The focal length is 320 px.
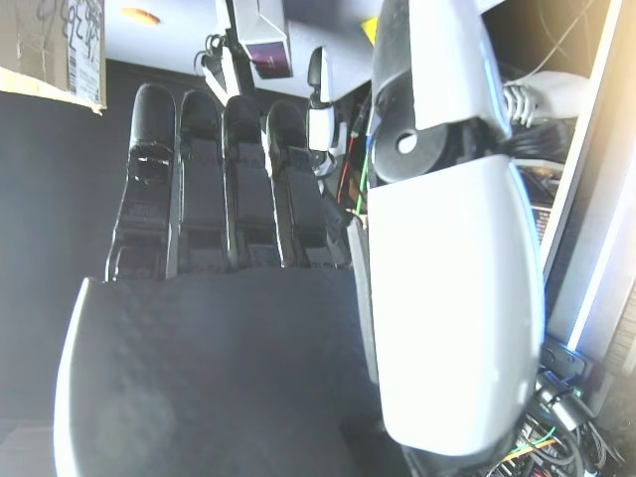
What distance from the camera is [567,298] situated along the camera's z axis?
1.182 ft

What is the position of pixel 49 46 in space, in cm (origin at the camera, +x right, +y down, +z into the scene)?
(-18.2, -14.1, 19.8)

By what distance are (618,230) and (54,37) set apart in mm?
519

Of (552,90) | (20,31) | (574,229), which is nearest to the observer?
(20,31)

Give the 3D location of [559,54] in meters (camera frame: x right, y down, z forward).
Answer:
(0.598, -0.503, 0.746)

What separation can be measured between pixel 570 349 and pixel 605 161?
0.698 ft

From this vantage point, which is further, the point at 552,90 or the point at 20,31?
the point at 552,90

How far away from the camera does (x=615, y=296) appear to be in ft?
1.015

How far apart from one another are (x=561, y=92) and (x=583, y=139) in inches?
25.63

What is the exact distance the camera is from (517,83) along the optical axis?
860mm

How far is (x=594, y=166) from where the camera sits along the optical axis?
0.342 meters

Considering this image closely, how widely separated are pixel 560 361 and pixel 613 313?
73 mm

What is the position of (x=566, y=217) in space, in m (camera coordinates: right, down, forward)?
(0.297, -0.047, 0.369)

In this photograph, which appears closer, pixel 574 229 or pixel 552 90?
pixel 574 229

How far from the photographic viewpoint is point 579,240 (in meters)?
0.354

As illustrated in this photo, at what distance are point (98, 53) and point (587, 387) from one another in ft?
1.920

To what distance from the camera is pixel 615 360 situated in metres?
0.300

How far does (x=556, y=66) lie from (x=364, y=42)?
2.258 feet

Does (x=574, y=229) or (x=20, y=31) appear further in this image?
(x=574, y=229)

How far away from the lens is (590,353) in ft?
1.068

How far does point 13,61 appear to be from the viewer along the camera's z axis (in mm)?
167

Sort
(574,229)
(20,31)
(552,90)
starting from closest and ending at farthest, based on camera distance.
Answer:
1. (20,31)
2. (574,229)
3. (552,90)

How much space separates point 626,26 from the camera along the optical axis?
12.06 inches
